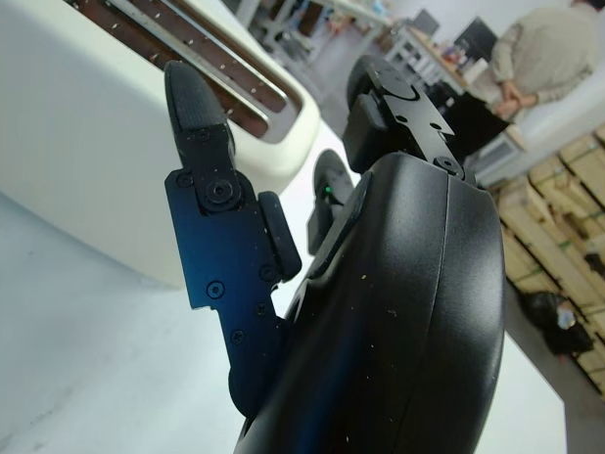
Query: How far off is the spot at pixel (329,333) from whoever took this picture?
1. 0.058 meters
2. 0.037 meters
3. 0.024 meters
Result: 1
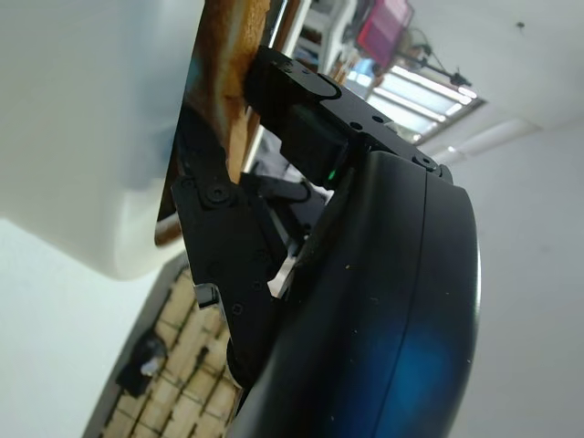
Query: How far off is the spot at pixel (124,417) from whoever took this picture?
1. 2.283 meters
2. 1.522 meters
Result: 1
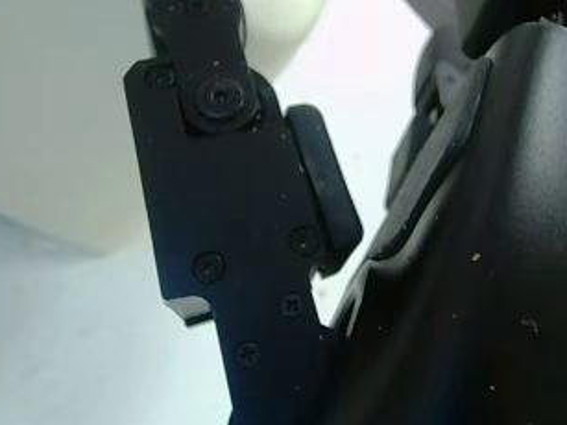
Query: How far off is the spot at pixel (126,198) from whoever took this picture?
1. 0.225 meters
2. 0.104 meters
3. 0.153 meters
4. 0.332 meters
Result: 1
